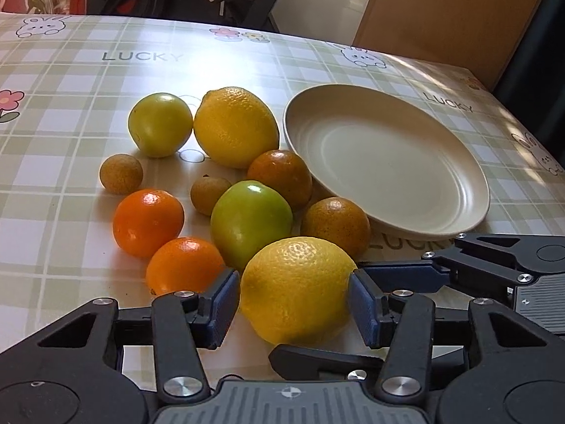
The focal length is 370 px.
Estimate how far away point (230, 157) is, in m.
0.25
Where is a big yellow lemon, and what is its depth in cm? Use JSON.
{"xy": [297, 291], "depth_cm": 14.8}
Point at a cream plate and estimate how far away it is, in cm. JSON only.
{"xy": [443, 172], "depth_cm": 33.9}
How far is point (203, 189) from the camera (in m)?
0.23
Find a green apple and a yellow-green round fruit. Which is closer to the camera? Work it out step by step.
Green apple: pixel (250, 224), depth ≈ 19.4 cm
Yellow-green round fruit: pixel (159, 124), depth ≈ 23.7 cm
Compare the depths: 19.4 < 23.7
Answer: green apple
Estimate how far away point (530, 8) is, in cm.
55.2
